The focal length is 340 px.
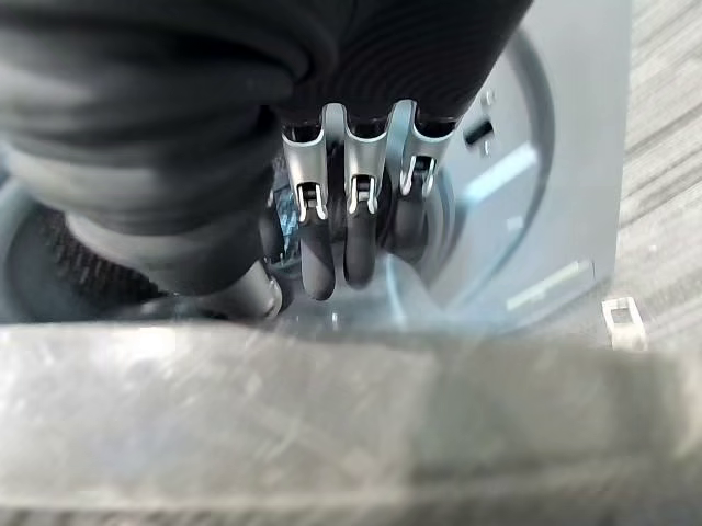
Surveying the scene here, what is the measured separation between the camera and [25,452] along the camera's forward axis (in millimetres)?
111

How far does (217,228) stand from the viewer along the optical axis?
73 mm

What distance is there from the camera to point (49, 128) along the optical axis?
0.045 meters

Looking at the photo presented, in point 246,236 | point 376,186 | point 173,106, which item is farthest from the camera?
point 376,186

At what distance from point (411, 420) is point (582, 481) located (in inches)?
1.84

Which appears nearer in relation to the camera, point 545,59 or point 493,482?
point 493,482

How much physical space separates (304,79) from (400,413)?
9.1cm

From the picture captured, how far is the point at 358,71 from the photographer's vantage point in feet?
0.217

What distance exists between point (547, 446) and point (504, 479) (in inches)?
0.60

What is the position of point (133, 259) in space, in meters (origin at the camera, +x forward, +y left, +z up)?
(0.073, 0.042, 0.004)

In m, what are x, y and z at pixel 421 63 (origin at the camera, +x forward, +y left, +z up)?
(0.066, -0.017, 0.041)

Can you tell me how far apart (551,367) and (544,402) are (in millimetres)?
13

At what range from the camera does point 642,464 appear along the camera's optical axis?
9.3 cm

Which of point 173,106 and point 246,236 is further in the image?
point 246,236

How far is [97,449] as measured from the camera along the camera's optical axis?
0.114 metres

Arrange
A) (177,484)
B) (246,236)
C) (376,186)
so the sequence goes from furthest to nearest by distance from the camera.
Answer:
(376,186)
(177,484)
(246,236)

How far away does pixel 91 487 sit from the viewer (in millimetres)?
108

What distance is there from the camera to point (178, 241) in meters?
0.070

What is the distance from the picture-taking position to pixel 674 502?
0.088 metres

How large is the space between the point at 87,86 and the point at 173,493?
4.59 inches

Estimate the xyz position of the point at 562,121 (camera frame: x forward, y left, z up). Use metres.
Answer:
(0.207, -0.137, 0.094)

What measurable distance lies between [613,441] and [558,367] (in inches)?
0.90

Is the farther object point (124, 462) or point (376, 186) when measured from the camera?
point (376, 186)
